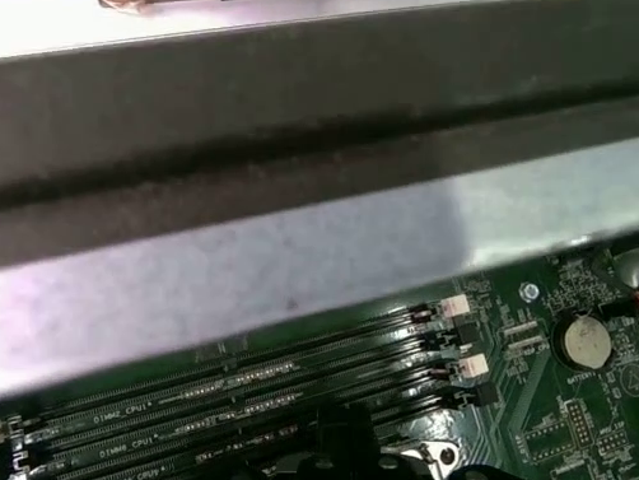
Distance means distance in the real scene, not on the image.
How far from point column 59, row 161 is point column 409, row 233?
2.1 centimeters
What depth would a depth sensor at the camera report for point column 59, row 161?
2.8 centimeters
Order point column 396, row 185 and point column 596, row 357 by distance to the camera: which is closest?
A. point column 396, row 185 B. point column 596, row 357
A
